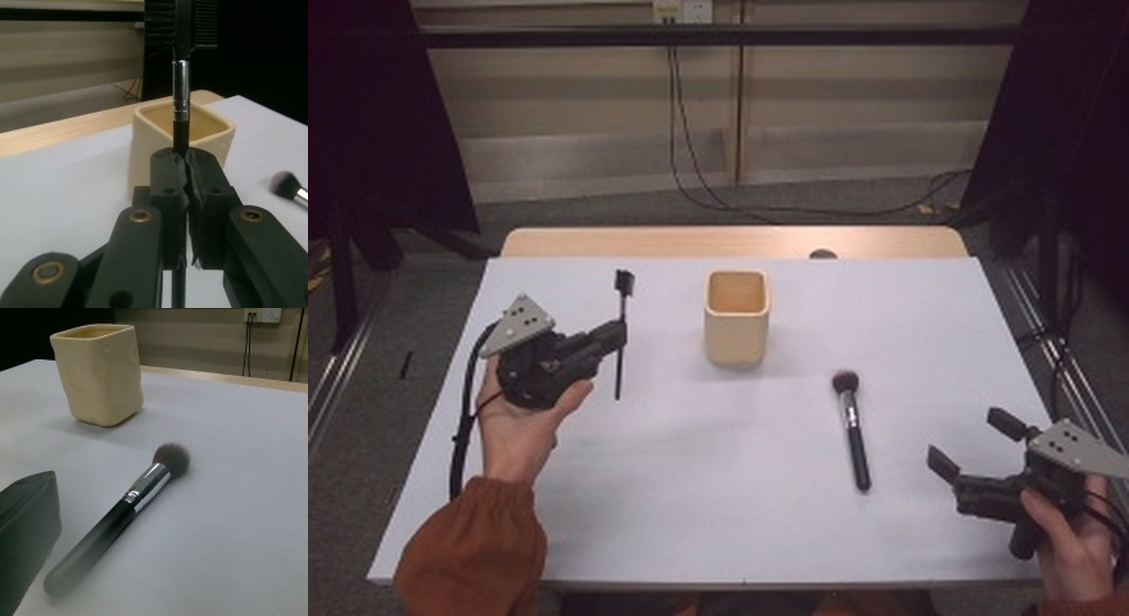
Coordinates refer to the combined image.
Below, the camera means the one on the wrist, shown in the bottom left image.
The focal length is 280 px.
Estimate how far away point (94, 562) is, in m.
0.192
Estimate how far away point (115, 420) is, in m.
0.349
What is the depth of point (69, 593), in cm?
17.5
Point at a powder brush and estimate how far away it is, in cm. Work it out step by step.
Position in the image: (118, 513)
Edge pixels: (45, 591), (183, 447)
Apparent span = √((183 − 45)² + (591 − 447)²) = 199 px
True span ≈ 15.6 cm
Distance = focal length × true span ÷ apparent span = 280 × 15.6 ÷ 199 = 21.9 cm
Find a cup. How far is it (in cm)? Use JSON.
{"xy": [96, 371], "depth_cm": 30.9}
